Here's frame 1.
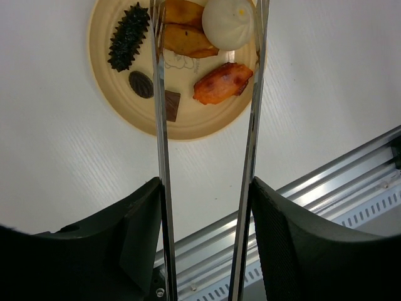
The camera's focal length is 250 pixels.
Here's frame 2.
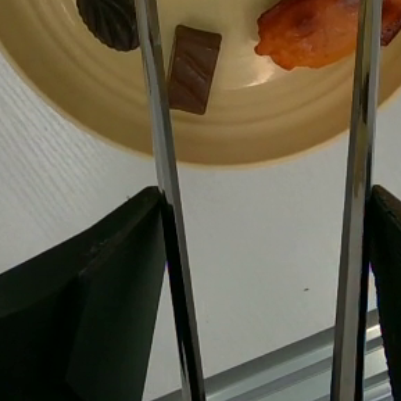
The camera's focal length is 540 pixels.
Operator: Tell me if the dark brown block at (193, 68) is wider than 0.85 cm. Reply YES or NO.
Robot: YES
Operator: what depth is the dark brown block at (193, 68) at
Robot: ~23.5 cm
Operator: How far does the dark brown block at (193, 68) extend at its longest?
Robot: ~3.6 cm
